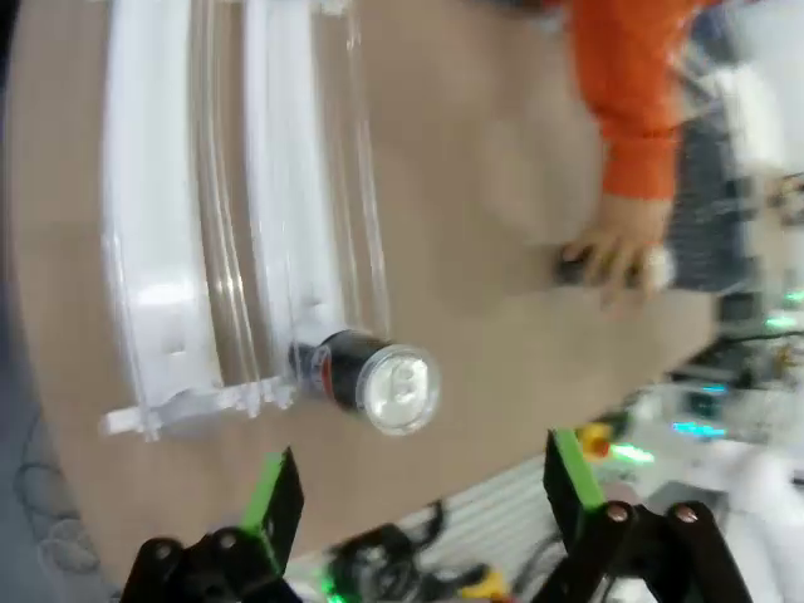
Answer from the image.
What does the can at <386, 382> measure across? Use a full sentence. Measured across, the can at <386, 382> comes to 4.9 centimeters.
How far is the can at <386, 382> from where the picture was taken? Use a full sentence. Looking through the camera, the can at <386, 382> is about 27.0 centimeters away.
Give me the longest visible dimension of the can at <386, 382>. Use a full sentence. Physically, the can at <386, 382> is about 9.4 centimeters in length.
